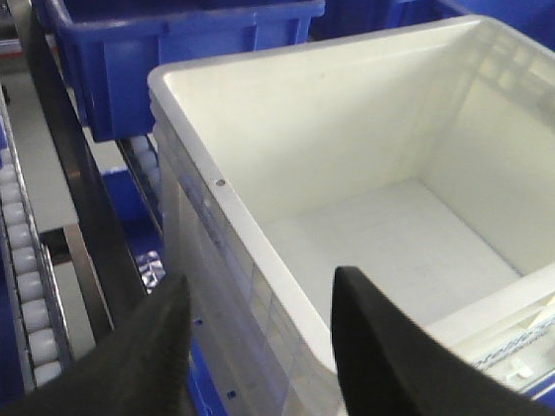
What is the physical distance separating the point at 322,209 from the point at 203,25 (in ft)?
0.856

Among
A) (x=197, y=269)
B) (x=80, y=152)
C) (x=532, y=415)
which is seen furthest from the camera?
(x=80, y=152)

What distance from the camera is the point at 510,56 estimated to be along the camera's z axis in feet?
1.602

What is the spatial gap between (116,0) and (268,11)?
43.8 cm

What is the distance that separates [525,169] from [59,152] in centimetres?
52.3

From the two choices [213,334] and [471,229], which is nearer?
[213,334]

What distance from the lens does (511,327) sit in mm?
301

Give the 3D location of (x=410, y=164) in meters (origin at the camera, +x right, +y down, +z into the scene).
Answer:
(0.166, -0.054, 0.615)

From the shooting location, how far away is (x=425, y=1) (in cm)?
70.1

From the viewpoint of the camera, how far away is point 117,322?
44.2 cm

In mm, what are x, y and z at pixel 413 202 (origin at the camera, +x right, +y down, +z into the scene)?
(167, -7, 609)

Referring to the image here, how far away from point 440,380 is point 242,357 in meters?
0.321

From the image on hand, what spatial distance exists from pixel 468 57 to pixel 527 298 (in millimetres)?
339

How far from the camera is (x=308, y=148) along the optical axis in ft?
1.652

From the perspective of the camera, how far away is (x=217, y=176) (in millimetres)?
300

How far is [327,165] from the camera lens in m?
0.538

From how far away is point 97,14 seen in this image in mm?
871

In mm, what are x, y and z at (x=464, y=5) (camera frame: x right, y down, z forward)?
(268, -292, 700)

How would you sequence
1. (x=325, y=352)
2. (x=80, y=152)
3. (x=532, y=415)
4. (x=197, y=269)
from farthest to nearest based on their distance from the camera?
1. (x=80, y=152)
2. (x=197, y=269)
3. (x=325, y=352)
4. (x=532, y=415)

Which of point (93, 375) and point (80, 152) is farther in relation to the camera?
point (80, 152)

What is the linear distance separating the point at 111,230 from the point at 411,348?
1.519 ft

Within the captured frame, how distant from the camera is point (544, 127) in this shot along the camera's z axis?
1.575 feet

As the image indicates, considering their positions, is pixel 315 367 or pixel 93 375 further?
pixel 315 367
